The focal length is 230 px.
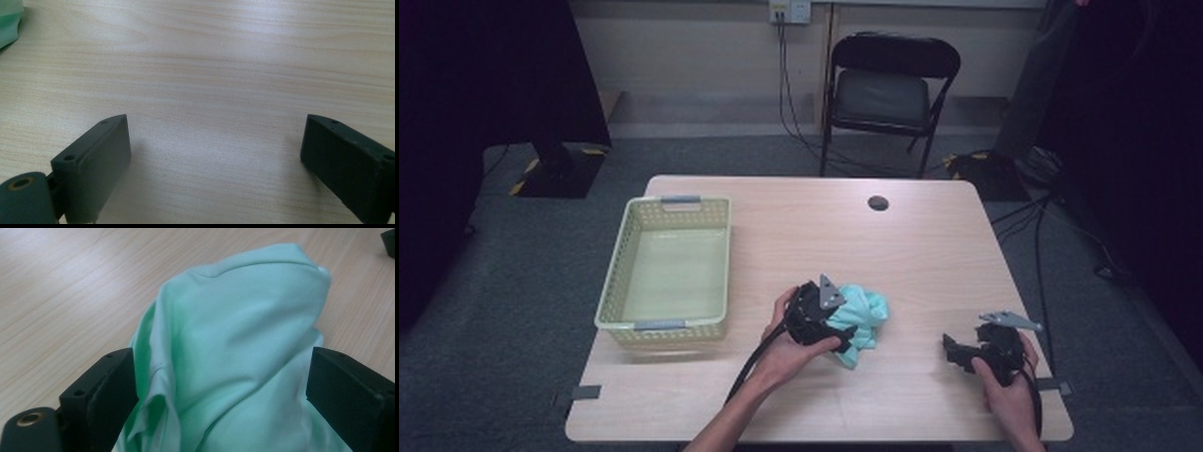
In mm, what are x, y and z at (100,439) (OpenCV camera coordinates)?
(-29, 30, 68)

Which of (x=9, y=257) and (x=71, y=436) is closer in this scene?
(x=71, y=436)

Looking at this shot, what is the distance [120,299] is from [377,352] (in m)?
0.20

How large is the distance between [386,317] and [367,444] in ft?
0.47

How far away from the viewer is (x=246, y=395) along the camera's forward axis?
9.6cm

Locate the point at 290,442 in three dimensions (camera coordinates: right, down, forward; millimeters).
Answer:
(34, 37, 83)

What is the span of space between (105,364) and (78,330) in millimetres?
119

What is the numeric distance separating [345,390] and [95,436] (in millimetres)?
78

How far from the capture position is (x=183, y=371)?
9.1 centimetres

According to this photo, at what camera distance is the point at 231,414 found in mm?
96

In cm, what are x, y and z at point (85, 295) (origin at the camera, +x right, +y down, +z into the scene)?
(-9.8, -3.9, 20.3)

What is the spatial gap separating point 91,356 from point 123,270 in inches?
3.66

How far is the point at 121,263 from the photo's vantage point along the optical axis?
0.22 meters

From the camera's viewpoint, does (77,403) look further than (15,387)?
No

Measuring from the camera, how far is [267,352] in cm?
8.4

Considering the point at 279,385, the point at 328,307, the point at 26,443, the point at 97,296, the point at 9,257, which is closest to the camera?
the point at 26,443

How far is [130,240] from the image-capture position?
0.798 feet

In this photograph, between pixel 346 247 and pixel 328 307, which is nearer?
pixel 328 307

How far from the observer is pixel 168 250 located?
229 millimetres

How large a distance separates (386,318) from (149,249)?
0.691 feet

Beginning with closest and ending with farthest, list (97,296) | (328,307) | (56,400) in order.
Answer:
(56,400), (328,307), (97,296)

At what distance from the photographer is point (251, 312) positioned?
86 mm

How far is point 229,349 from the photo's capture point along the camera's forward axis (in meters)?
0.09
